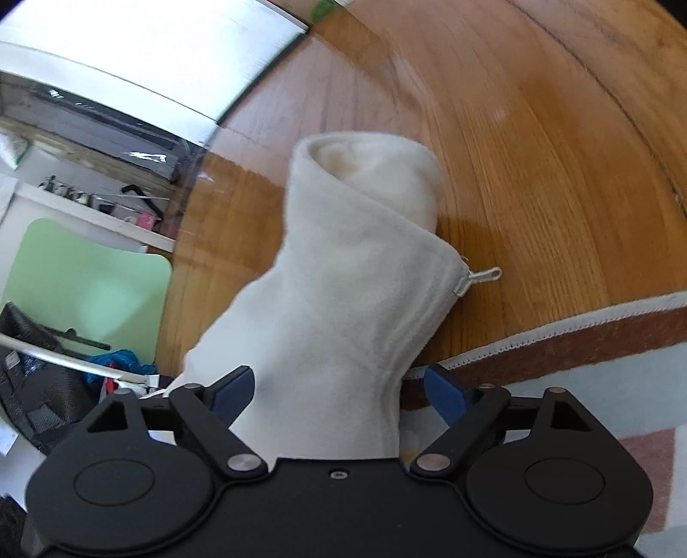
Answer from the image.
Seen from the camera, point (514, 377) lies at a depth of 161 millimeters.
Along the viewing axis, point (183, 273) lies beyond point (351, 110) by 423 millimeters.
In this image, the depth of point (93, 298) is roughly 827 millimeters.
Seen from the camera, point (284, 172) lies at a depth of 504 millimeters.
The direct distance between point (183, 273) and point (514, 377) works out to 862 millimeters.
